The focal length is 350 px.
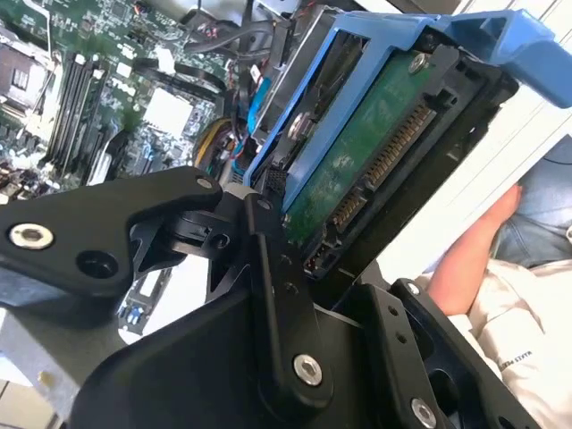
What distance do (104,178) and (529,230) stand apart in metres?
0.81

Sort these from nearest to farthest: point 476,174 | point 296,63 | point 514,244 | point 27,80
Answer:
point 296,63, point 27,80, point 476,174, point 514,244

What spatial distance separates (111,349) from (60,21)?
42.2 centimetres

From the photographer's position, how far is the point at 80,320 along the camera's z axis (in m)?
0.06

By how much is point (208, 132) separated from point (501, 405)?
32.6 cm

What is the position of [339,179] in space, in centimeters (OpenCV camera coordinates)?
(1.7, -1.1, 11.0)

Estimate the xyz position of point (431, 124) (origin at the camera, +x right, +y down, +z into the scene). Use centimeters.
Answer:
(3.6, -2.2, 8.8)

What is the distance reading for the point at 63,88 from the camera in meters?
0.39

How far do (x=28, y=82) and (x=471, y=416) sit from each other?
0.49 meters

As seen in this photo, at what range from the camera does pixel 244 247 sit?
0.10 meters

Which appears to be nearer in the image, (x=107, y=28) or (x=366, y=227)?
(x=366, y=227)

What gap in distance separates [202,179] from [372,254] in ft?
0.18

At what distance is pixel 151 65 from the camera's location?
0.28 meters

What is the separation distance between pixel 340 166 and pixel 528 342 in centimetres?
70.2

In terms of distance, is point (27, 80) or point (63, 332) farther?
point (27, 80)

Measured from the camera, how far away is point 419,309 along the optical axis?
109 millimetres

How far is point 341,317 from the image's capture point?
0.306 feet

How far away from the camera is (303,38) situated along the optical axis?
26.3 cm

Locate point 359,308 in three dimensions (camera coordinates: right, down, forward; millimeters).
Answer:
(21, 27, 102)

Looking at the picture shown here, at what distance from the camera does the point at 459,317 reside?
0.71 metres

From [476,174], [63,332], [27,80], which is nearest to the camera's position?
[63,332]

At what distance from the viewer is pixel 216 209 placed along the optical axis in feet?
0.36

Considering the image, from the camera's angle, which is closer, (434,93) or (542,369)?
(434,93)
